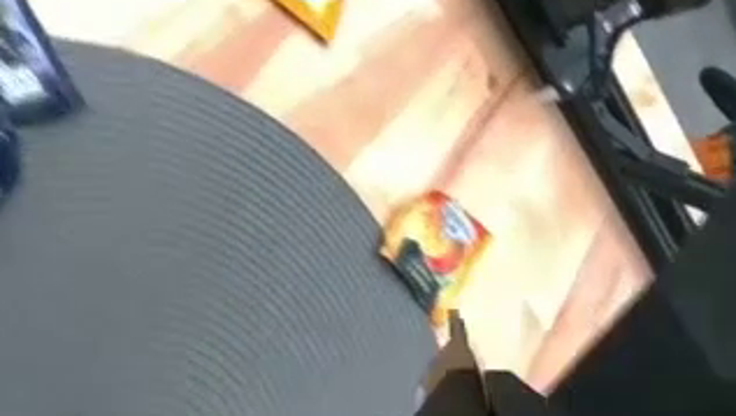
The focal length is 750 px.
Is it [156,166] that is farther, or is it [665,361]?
[156,166]

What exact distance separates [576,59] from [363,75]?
213 millimetres

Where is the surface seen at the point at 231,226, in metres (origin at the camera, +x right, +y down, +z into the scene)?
(-0.064, 0.010, 0.361)

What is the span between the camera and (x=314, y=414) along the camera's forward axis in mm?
363

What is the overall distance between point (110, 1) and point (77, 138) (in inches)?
2.79

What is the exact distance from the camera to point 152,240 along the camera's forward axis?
0.331 metres

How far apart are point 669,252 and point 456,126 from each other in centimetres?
25.9

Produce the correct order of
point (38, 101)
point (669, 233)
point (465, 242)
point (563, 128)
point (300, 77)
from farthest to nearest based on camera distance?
point (669, 233) → point (563, 128) → point (465, 242) → point (300, 77) → point (38, 101)

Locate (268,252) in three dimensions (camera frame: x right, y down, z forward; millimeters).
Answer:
(-48, 22, 371)

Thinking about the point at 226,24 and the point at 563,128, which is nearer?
the point at 226,24

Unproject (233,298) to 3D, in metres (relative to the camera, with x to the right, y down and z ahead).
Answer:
(-0.062, 0.042, 0.350)

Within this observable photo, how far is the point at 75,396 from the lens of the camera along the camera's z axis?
29.1 cm

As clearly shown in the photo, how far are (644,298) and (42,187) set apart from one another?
24.2cm

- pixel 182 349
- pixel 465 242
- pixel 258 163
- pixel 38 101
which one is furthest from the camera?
pixel 465 242

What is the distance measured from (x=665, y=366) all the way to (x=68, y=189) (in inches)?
9.82

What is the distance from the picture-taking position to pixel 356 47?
1.495 feet

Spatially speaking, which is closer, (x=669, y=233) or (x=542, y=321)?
(x=542, y=321)

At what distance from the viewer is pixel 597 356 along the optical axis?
154 millimetres

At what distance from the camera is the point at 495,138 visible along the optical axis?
0.531m

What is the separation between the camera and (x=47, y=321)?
0.961 ft

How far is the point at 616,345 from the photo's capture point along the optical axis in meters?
0.153

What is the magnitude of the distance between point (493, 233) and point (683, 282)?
1.145 ft

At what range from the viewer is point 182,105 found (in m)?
0.360
